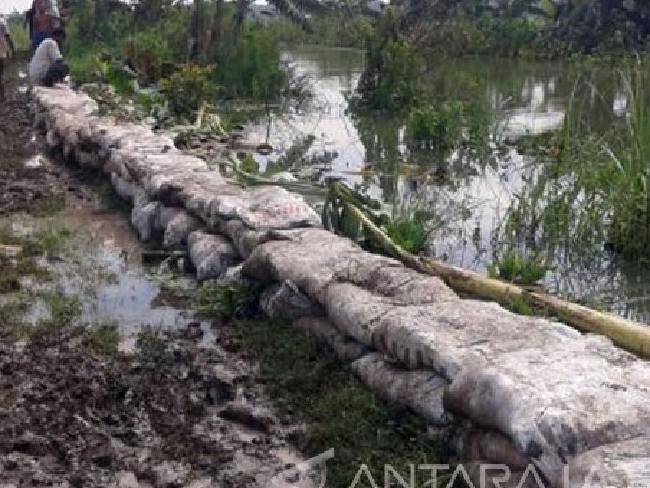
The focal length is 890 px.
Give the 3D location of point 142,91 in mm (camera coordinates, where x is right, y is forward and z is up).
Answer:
(-2174, 10566, 1807)

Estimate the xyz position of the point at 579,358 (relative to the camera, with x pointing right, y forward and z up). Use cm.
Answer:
(76, 268, -34)

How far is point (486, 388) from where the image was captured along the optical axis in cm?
255

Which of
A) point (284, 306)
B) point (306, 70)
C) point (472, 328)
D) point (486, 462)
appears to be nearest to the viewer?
point (486, 462)

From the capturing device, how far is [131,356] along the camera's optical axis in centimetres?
373

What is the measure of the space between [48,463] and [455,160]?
6.44 m

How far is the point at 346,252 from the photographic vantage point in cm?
404

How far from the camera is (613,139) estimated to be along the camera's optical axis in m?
7.45

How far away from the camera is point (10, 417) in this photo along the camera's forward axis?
3.16m

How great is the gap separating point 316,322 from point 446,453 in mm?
1129

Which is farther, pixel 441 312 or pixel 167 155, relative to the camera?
pixel 167 155

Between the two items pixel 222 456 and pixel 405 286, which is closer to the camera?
pixel 222 456

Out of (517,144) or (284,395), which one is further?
(517,144)

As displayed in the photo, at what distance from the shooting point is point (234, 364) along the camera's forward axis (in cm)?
370

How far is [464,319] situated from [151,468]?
117 centimetres

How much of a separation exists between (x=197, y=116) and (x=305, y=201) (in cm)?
428

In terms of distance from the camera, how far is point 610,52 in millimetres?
19997

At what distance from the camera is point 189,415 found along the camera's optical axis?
3262mm

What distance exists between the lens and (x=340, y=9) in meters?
23.3

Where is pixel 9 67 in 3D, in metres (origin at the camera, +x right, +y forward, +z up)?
(-5.77, 16.21, 3.23)

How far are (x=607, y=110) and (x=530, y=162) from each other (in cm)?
427

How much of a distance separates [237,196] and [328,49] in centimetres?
2185

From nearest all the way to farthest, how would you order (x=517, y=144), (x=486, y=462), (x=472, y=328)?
1. (x=486, y=462)
2. (x=472, y=328)
3. (x=517, y=144)
